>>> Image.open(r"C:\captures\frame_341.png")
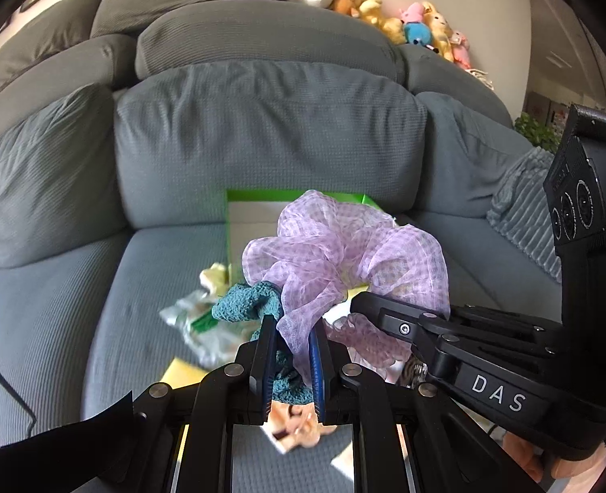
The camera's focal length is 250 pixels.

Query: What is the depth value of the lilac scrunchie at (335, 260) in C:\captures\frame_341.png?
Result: About 0.12 m from the camera.
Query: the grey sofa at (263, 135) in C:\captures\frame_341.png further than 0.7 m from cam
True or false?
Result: False
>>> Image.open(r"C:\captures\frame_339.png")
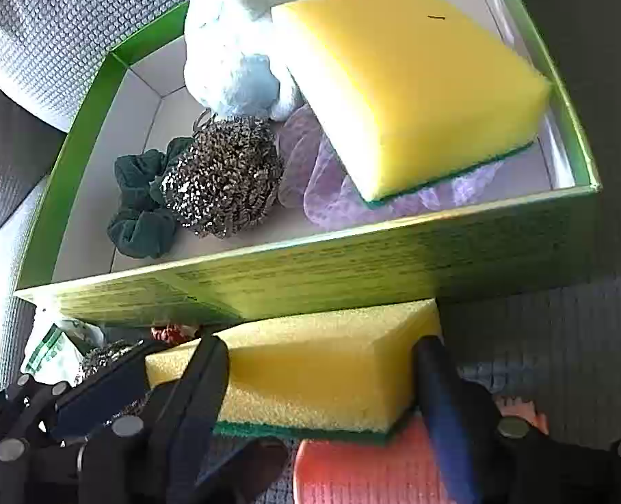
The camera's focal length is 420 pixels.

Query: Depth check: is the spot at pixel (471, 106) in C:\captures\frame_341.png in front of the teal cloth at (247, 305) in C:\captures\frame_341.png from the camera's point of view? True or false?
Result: False
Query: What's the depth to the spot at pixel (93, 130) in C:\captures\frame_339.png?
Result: Its depth is about 0.27 m.
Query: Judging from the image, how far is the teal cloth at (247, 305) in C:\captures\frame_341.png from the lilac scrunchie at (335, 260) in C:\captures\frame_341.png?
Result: Roughly 0.05 m.
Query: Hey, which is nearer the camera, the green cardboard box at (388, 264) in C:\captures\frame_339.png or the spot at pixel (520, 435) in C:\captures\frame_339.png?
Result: The spot at pixel (520, 435) in C:\captures\frame_339.png is closer.
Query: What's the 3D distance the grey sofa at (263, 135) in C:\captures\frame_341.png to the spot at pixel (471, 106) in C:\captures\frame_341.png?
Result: Roughly 0.73 m.
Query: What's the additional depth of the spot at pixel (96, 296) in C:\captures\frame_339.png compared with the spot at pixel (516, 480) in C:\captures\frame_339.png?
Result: The gap is 0.12 m.
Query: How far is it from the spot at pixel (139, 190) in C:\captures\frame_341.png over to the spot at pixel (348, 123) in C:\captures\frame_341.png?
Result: It's about 0.41 m.
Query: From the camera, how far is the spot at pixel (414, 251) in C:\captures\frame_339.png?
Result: I'd estimate 0.12 m.
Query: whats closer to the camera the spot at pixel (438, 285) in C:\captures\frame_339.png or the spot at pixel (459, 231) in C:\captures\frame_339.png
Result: Should be the spot at pixel (459, 231) in C:\captures\frame_339.png.
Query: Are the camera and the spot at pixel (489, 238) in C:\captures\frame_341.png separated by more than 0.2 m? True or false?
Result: True
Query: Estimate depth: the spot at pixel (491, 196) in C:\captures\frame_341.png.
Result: Maybe 0.61 m.
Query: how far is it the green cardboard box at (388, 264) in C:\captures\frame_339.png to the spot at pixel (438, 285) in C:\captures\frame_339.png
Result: I'd say 0.03 m.
